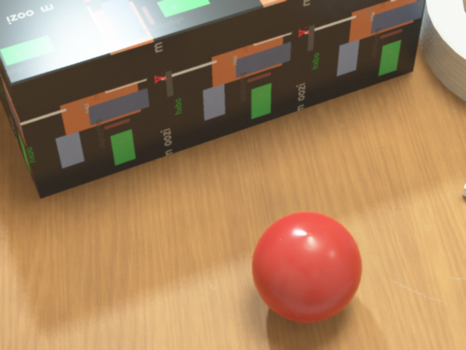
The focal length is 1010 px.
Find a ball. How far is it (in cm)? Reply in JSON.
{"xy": [306, 267], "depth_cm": 36.9}
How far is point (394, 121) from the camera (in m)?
0.466
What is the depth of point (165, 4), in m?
0.411
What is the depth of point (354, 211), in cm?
43.4
